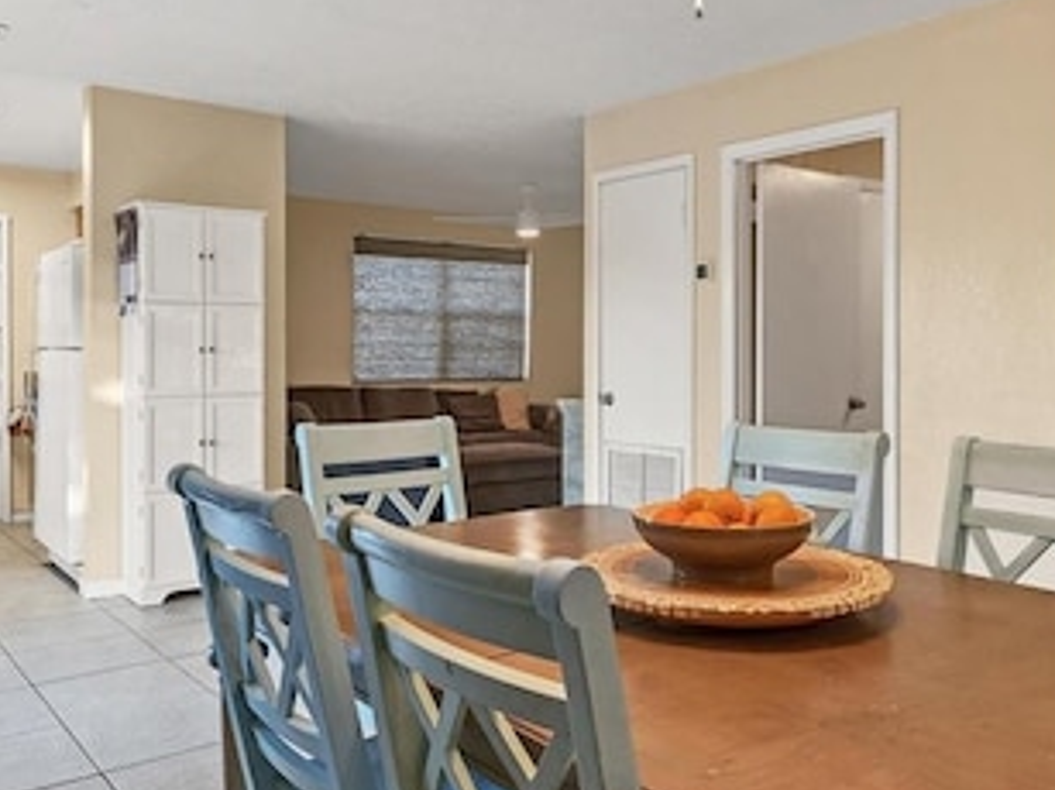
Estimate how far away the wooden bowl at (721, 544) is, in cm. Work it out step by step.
Edges: (636, 531), (809, 538)
Physical size ≈ 26.3 cm
Apparent size = √((809 - 636)² + (538 - 531)²) = 173 px
Focal length ≈ 1000 px
Depth = focal length × physical size / apparent size = 1000 × 26.3 / 173 = 152.0 cm
